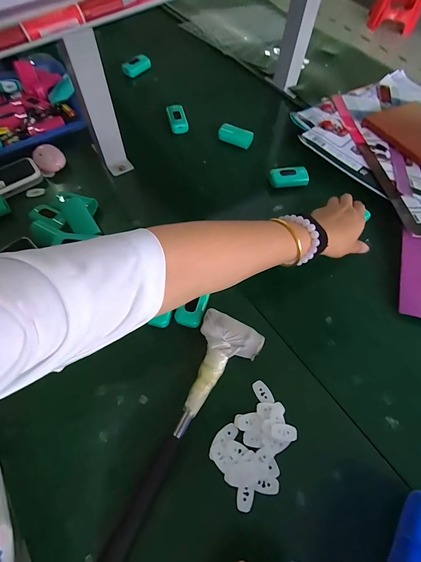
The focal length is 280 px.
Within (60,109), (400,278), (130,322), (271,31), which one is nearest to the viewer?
(130,322)

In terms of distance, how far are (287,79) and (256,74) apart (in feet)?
0.270

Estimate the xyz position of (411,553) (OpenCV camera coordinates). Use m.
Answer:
(0.186, 0.251, 0.259)

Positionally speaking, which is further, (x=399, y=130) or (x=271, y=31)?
(x=271, y=31)

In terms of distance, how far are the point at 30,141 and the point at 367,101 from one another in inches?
27.82

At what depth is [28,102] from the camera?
572 millimetres

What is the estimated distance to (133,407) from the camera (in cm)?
42.9

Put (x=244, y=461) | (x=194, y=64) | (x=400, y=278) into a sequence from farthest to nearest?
(x=194, y=64) > (x=400, y=278) > (x=244, y=461)

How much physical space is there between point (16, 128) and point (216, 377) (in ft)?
1.963

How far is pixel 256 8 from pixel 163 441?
1268 millimetres

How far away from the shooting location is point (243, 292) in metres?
0.477

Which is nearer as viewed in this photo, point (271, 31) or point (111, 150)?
point (111, 150)

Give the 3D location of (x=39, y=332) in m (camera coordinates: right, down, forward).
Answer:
(-0.108, 0.033, 0.177)

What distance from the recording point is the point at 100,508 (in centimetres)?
35.9

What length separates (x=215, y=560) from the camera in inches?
12.61

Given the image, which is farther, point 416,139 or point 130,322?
point 416,139

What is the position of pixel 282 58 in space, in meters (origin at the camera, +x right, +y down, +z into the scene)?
(0.156, -0.484, 0.611)

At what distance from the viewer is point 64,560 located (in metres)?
0.318

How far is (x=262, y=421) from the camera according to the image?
1.052 ft

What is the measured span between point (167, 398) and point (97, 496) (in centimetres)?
14.6

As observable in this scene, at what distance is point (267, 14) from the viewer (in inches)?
37.53

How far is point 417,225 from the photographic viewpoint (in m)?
0.446

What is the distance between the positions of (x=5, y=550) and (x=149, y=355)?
0.251 m
